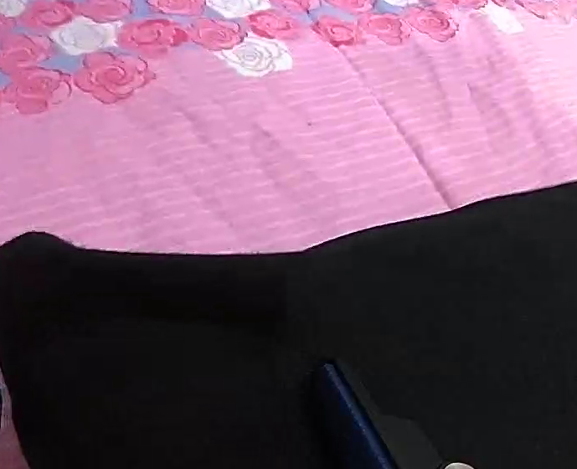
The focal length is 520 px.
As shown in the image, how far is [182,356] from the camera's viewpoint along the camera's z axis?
0.12 meters

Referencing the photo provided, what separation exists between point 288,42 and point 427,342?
0.17 meters

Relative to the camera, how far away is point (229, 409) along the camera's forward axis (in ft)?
0.38

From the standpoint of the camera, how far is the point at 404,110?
0.776 ft

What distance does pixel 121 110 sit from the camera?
8.23 inches

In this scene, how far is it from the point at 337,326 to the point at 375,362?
0.01 m

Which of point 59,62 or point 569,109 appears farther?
point 569,109

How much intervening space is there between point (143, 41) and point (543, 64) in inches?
9.38

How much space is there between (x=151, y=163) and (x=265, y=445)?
0.403ft

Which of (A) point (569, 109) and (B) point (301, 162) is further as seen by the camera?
(A) point (569, 109)

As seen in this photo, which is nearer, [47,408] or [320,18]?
[47,408]

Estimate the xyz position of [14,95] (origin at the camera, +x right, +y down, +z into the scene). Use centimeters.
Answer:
(-12.2, -6.5, 20.6)

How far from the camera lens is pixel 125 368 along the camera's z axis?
119mm

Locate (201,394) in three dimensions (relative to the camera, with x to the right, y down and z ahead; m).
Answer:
(-0.020, 0.038, 0.118)

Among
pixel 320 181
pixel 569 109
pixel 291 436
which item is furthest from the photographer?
pixel 569 109

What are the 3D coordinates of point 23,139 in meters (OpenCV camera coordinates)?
(-0.108, -0.040, 0.192)

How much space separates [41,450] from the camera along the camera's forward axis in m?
0.11

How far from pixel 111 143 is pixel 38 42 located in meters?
0.09

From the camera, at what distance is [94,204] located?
0.588 ft

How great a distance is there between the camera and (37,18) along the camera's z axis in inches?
9.53

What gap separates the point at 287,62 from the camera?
0.24m

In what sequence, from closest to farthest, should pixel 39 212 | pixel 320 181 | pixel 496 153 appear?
pixel 39 212 < pixel 320 181 < pixel 496 153

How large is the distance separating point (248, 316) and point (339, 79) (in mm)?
149
